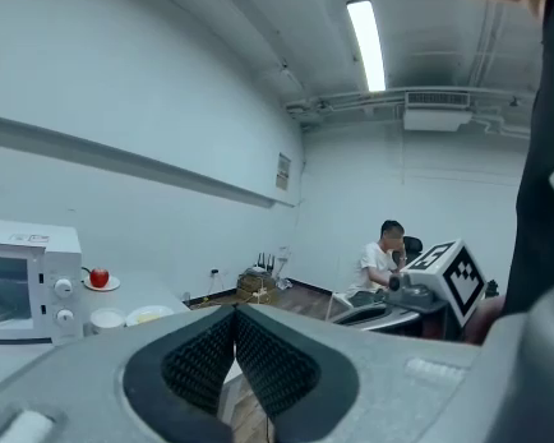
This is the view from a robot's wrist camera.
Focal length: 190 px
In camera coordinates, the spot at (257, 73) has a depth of 221.3 centimeters.
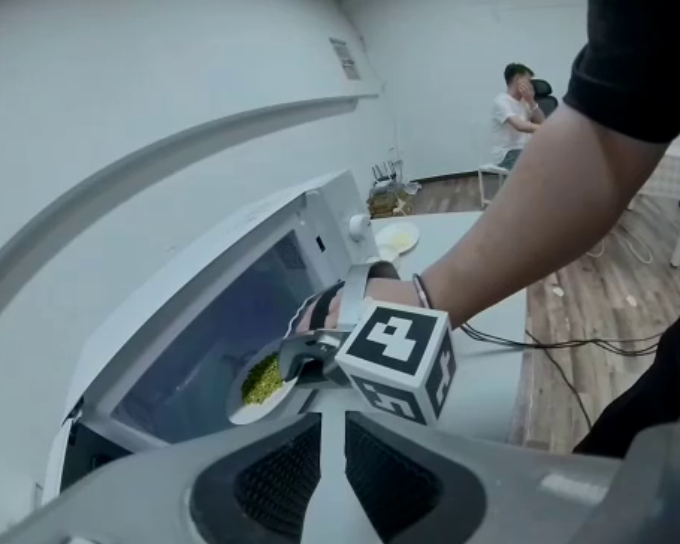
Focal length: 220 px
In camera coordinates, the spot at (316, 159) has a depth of 202.0 centimeters.
